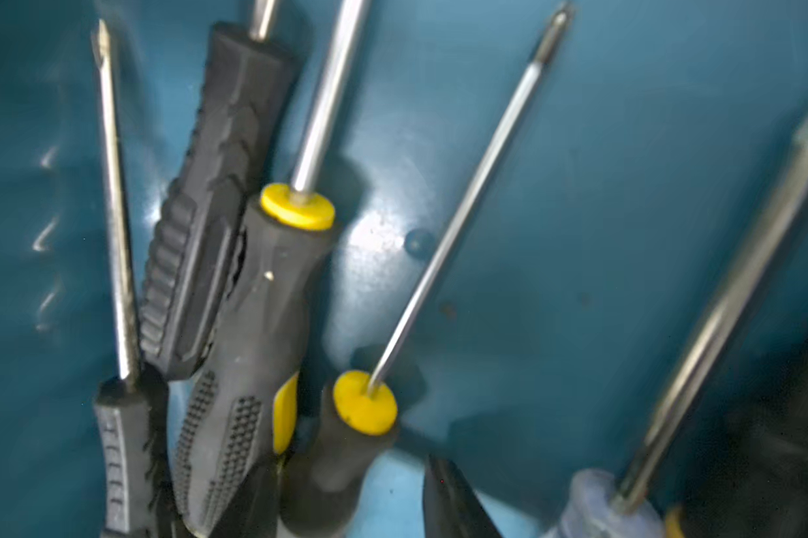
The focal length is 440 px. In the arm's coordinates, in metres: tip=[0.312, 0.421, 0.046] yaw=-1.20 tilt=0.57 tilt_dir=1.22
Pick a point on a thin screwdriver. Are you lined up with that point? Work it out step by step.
Thin screwdriver: at (363, 403)
Spot straight below the gripper: (348, 488)
Error right in the picture ≈ 0.004 m
Error up in the picture ≈ 0.018 m
Picture right, in the arm's axes = (cos(yaw), sin(yaw)) = (cos(-1.20), sin(-1.20)) = (0.362, -0.932)
Picture up, in the arm's axes = (-sin(yaw), cos(yaw)) = (0.932, 0.362)
Move = error right × picture right + error up × picture up = 0.004 × (0.362, -0.932) + 0.018 × (0.932, 0.362) = (0.018, 0.003) m
New position = tip + move = (0.312, 0.421) + (0.018, 0.003) = (0.330, 0.424) m
Length of the move = √(0.018² + 0.003²) = 0.018 m
Lined up (within 0.02 m)? 0.018 < 0.02, so yes
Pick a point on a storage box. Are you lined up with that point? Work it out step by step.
Storage box: at (641, 56)
Spot straight below the gripper: (348, 488)
Error right in the picture ≈ 0.049 m
Error up in the picture ≈ 0.079 m
Picture right, in the arm's axes = (cos(yaw), sin(yaw)) = (cos(-1.20), sin(-1.20)) = (0.362, -0.932)
Picture up, in the arm's axes = (-sin(yaw), cos(yaw)) = (0.932, 0.362)
Move = error right × picture right + error up × picture up = 0.049 × (0.362, -0.932) + 0.079 × (0.932, 0.362) = (0.091, -0.017) m
New position = tip + move = (0.312, 0.421) + (0.091, -0.017) = (0.403, 0.404) m
Length of the move = √(0.091² + (-0.017)²) = 0.093 m
Lined up (within 0.02 m)? 0.093 ≥ 0.02, so no
